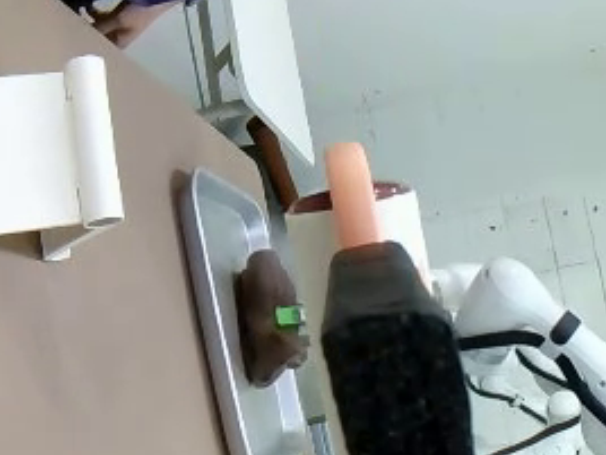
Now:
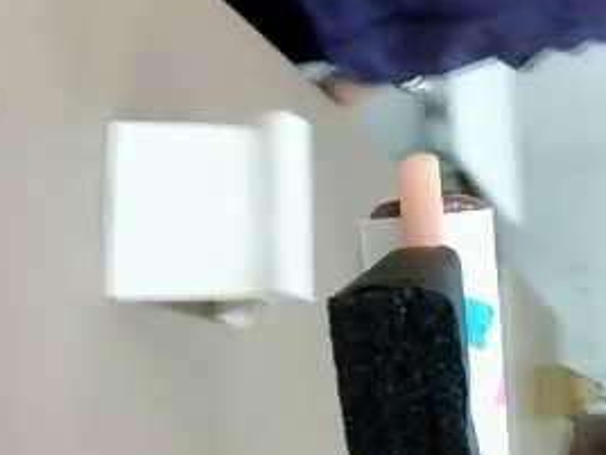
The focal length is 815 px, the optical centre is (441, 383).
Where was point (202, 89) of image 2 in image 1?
[8, 47]
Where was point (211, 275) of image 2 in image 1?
[39, 212]
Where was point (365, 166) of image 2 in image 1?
[161, 112]
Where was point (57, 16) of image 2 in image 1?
out of view
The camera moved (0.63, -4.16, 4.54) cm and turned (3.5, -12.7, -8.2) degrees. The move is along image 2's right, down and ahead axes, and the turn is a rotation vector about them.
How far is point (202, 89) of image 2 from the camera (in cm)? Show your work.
In image 1: (8, 47)
Lens distortion: too large to triangulate
Depth ~ 52.7 cm
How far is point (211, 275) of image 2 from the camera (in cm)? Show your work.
In image 1: (39, 212)
Lens distortion: too large to triangulate
Depth ~ 44.4 cm
